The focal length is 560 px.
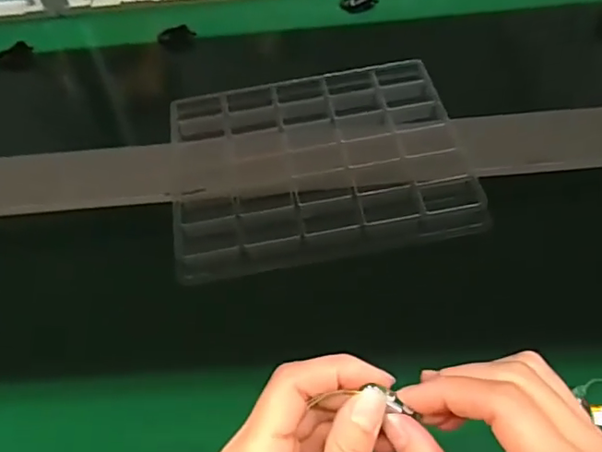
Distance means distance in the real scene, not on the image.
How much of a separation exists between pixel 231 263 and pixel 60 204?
223mm

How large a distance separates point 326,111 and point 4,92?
1.747 ft

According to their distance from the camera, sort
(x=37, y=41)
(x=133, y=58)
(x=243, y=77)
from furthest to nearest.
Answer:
1. (x=133, y=58)
2. (x=243, y=77)
3. (x=37, y=41)

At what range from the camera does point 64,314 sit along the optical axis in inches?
24.03

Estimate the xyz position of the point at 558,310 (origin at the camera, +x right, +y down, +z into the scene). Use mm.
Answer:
(495, 164, 1062)

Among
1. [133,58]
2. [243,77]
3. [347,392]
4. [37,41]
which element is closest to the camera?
[347,392]

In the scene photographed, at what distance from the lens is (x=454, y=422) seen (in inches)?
9.23

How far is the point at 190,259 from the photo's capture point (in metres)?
0.509

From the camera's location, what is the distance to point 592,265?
39.74 inches

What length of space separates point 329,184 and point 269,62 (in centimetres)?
54.5

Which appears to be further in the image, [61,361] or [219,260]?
[61,361]

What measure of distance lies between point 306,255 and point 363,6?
0.429m

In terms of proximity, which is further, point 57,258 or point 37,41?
point 37,41

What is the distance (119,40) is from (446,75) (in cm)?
69.6

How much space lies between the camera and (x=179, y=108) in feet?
2.074

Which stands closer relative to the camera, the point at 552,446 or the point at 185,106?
the point at 552,446

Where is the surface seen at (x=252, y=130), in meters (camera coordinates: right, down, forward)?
(-0.053, -0.101, 0.611)

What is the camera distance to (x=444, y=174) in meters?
0.541

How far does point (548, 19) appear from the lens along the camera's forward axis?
3.783ft

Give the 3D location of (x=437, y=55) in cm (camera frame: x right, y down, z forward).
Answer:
(28.9, -35.7, 120.8)

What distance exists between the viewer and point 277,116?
0.620m

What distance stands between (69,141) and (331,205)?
1.957 feet

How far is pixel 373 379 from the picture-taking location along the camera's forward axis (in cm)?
23.2
